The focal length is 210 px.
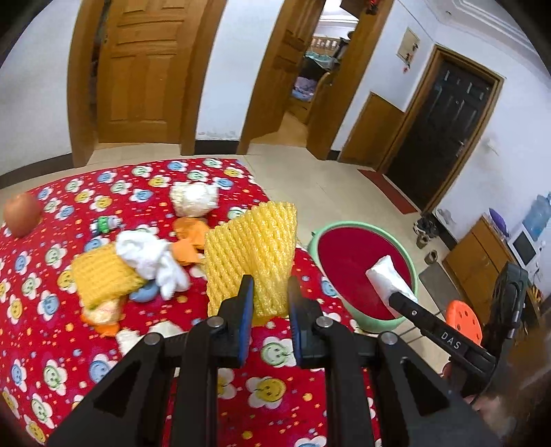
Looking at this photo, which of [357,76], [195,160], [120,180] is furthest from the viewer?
[357,76]

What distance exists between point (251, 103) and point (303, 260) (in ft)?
4.712

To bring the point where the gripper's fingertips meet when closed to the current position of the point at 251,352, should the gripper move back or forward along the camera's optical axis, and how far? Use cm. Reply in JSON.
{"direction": "forward", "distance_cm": 5.4}

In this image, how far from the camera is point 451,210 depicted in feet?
5.436

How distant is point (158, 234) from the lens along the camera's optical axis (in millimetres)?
251

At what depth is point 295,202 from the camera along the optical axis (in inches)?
55.23

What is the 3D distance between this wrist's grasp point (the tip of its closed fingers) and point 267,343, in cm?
10.8

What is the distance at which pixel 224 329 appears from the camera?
7.2cm

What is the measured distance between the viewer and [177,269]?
18.2 cm

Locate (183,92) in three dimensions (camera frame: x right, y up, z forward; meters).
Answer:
(-0.650, 0.987, 1.213)

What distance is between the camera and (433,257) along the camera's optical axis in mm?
1356

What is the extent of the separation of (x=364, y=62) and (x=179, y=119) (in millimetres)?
1676

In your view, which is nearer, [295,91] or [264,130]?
[264,130]

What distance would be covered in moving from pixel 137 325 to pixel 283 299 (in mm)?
159

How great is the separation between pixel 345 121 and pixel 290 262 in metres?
2.118

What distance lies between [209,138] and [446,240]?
2507mm

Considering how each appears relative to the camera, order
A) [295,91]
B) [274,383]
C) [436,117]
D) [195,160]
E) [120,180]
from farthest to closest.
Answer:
1. [295,91]
2. [436,117]
3. [195,160]
4. [120,180]
5. [274,383]

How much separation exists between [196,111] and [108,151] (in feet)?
2.615

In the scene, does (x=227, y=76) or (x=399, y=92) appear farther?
(x=399, y=92)

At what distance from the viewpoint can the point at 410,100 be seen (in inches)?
71.03

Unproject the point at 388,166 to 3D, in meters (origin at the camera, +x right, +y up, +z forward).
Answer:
(1.524, 0.815, 2.416)

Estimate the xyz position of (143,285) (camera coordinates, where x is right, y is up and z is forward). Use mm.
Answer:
(-131, -59, 180)

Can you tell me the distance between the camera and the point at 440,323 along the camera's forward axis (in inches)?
4.57

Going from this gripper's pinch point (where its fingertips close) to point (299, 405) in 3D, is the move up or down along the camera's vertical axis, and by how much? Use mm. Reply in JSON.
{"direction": "down", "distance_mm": 141}

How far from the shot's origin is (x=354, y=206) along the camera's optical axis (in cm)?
161.2

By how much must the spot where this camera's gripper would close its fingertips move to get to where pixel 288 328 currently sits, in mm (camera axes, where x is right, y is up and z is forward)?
(18, -76, 84)

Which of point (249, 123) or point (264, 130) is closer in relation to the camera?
point (249, 123)
